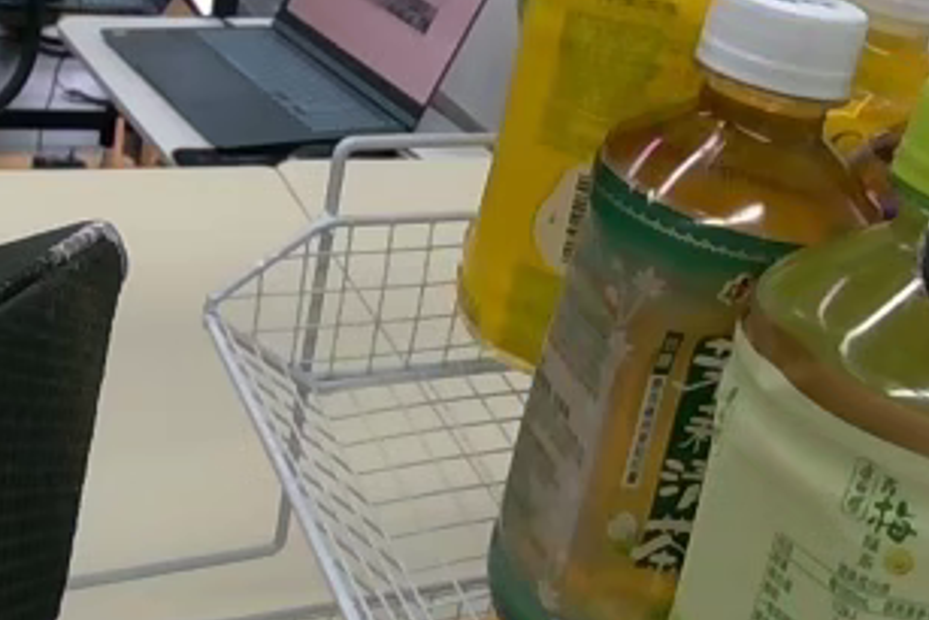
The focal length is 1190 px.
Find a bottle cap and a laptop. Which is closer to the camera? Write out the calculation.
Bottle cap: at (779, 37), depth ≈ 21.1 cm
Laptop: at (355, 55), depth ≈ 132.7 cm
Comparison: 21.1 < 132.7
Answer: bottle cap
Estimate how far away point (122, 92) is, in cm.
120.7
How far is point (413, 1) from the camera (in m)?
1.29
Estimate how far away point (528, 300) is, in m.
0.30
